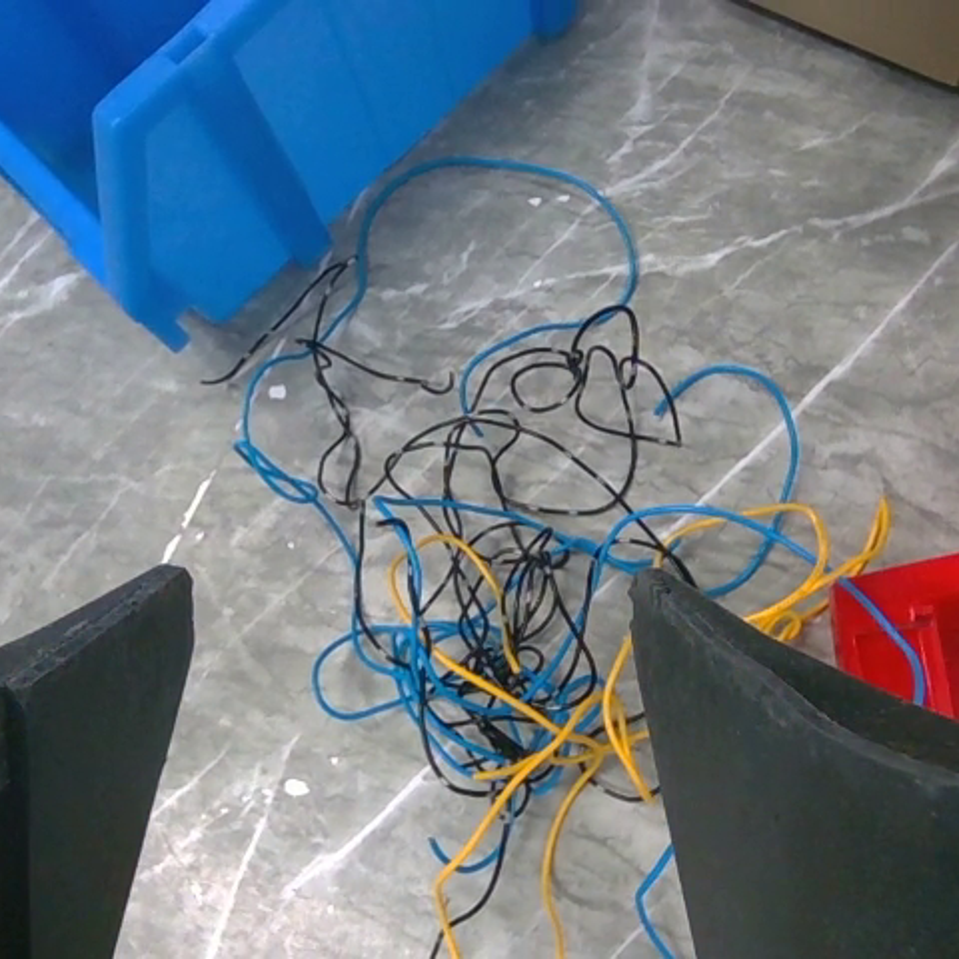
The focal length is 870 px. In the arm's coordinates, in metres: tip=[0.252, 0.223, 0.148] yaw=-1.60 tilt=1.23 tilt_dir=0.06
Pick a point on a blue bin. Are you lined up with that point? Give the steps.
Blue bin: pixel (190, 124)
Where the gripper would land if lowered straight down: (528, 675)
Error right in the picture ≈ -0.079 m
Error up in the picture ≈ 0.150 m
Picture right, in the arm's axes = (cos(yaw), sin(yaw)) = (cos(-1.60), sin(-1.60)) = (-0.029, -1.000)
Picture up, in the arm's axes = (-sin(yaw), cos(yaw)) = (1.000, -0.029)
Move = error right × picture right + error up × picture up = -0.079 × (-0.029, -1.000) + 0.150 × (1.000, -0.029) = (0.152, 0.075) m
New position = tip + move = (0.252, 0.223) + (0.152, 0.075) = (0.404, 0.298) m
Distance to move = √(0.152² + 0.075²) = 0.169 m
Lined up (within 0.02 m)? 0.169 ≥ 0.02, so no
